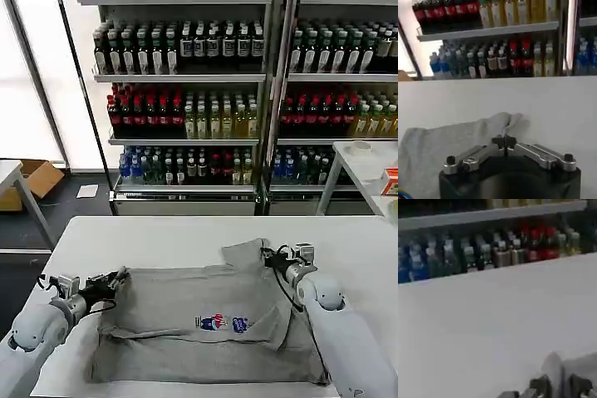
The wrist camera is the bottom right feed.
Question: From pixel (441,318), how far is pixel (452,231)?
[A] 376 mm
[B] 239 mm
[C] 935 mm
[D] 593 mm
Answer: C

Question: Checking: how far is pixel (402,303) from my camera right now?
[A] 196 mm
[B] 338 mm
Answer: B

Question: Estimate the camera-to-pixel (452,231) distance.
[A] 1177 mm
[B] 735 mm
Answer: A

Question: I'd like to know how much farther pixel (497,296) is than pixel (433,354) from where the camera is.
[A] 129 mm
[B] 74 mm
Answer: B

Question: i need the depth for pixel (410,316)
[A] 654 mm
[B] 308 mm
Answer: B

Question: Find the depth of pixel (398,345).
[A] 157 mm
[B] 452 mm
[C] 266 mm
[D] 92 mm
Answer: C

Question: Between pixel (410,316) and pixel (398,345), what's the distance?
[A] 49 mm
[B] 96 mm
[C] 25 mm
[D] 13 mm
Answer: A

